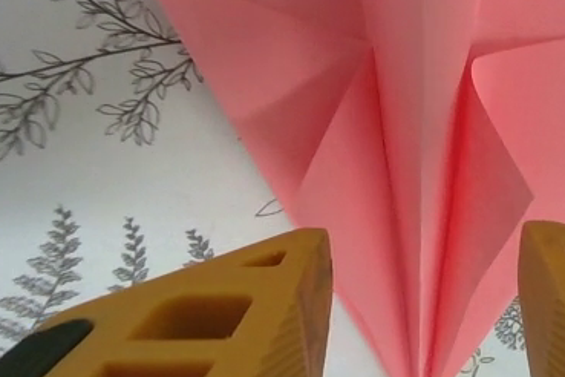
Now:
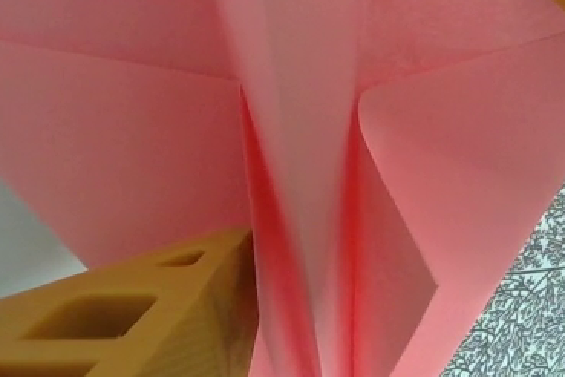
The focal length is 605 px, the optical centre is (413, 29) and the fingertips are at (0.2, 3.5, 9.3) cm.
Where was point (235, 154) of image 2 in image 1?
[361, 101]
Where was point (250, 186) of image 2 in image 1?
[370, 127]
